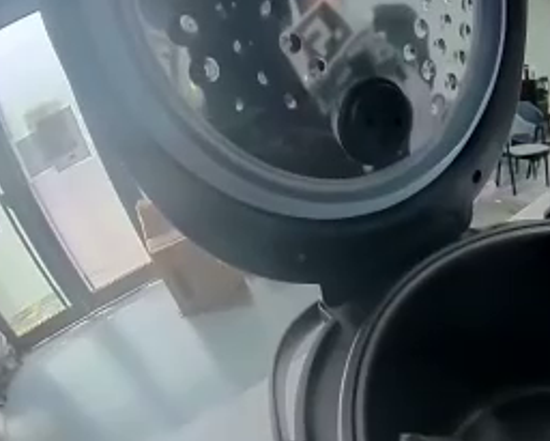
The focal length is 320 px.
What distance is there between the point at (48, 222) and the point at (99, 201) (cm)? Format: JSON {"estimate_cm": 44}
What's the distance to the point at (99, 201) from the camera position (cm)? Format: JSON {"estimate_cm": 258}
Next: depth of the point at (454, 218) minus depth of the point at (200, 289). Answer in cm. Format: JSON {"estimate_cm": -193}
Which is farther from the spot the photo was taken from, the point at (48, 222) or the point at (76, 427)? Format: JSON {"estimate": "point at (48, 222)"}
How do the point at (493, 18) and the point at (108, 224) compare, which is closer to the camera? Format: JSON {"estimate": "point at (493, 18)"}
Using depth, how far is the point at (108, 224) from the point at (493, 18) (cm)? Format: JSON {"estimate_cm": 290}
